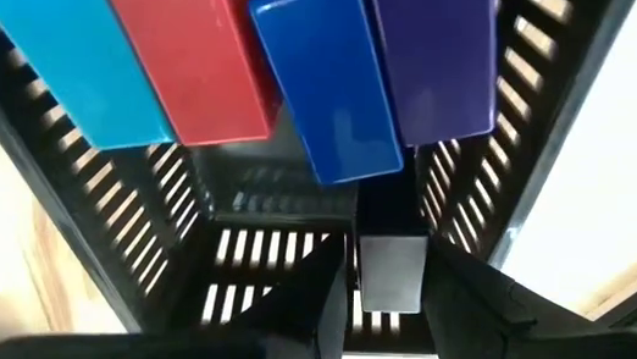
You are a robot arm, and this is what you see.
Operator: Which is the closer of the two, the black basket at (539, 105) or the spot at (519, 250)?
Robot: The black basket at (539, 105)
Operator: What distance separates the black basket at (539, 105) from the spot at (71, 169)?
Robot: 10.7 centimetres
Operator: How much farther into the scene does the spot at (88, 158) lie than the spot at (413, 99)?
Robot: 4.6 centimetres
Operator: Is the camera closer to the spot at (627, 86) than to the spot at (332, 260)?
Robot: No
Operator: Distance, the spot at (88, 158) to the spot at (627, 86)?
Robot: 16.5 centimetres
Operator: Depth comparison between the spot at (262, 303) and the spot at (71, 169): which is farther?
Robot: The spot at (71, 169)
